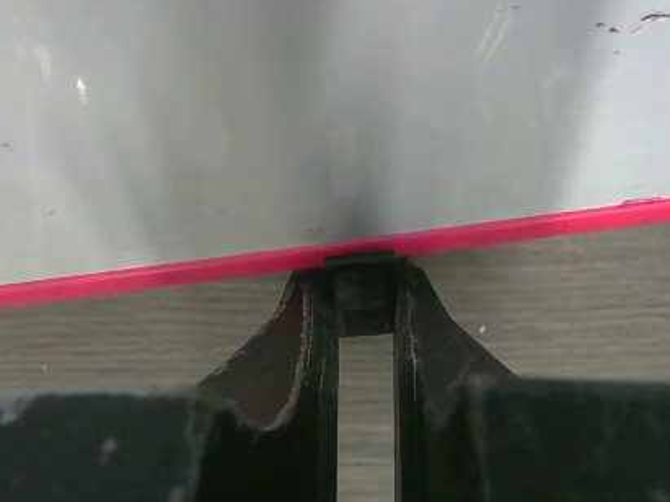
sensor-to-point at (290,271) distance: 15.3 cm
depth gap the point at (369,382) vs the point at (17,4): 2.7 cm
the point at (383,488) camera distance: 17.2 cm
